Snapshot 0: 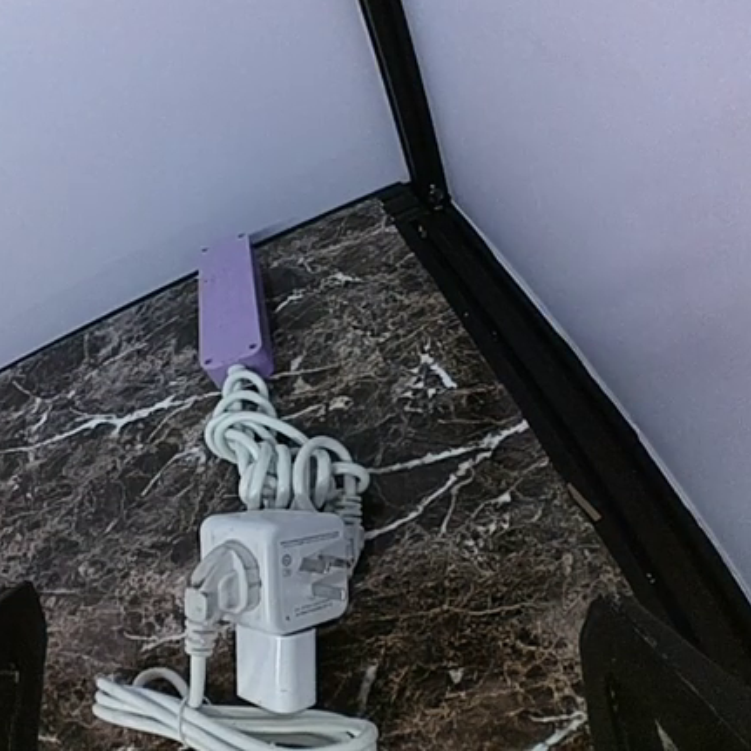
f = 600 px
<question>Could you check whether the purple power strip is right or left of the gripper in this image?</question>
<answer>left</answer>
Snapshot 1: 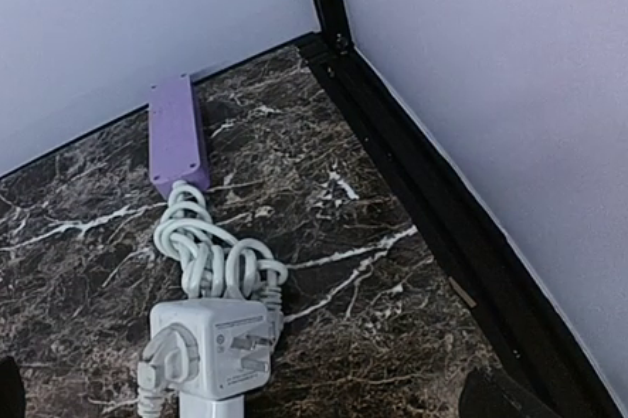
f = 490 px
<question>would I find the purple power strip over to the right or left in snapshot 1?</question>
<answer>left</answer>
